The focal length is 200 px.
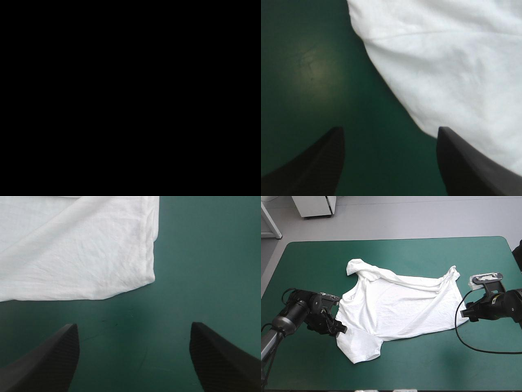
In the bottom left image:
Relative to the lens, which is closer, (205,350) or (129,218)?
(205,350)

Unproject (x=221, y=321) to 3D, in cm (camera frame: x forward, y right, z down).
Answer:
(30.0, 13.5, 5.5)

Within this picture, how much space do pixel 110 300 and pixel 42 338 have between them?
0.109 metres

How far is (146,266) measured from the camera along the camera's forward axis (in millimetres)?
302

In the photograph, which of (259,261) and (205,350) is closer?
(205,350)

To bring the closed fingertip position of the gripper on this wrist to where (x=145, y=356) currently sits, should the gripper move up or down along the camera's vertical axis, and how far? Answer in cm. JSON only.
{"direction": "down", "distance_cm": 7.2}

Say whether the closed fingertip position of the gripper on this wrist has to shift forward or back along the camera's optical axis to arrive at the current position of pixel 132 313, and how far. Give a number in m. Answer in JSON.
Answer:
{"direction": "forward", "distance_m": 0.174}

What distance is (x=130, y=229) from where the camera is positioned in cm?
30.4

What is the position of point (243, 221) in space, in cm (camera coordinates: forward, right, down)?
(31.2, 17.4, -9.7)

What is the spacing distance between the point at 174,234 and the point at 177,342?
0.528 feet

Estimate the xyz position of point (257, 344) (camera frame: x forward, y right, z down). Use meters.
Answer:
(0.299, 0.187, 0.089)

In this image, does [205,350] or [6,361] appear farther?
[6,361]

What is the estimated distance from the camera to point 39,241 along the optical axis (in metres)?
0.297

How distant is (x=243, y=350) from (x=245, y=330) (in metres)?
0.029

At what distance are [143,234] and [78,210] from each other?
0.104 metres

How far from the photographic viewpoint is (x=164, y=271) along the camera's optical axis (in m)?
0.303

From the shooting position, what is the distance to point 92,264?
295mm

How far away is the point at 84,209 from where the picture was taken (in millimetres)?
304

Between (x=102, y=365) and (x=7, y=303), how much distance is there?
0.162 meters

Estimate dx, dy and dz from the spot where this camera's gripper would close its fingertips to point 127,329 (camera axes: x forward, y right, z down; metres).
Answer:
(0.172, -0.005, 0.034)

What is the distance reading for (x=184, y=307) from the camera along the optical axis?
0.984ft

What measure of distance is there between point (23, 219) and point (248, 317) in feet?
1.190

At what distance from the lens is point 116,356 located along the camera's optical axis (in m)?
0.291

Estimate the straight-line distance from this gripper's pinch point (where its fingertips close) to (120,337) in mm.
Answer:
177

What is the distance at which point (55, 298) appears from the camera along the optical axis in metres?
0.289
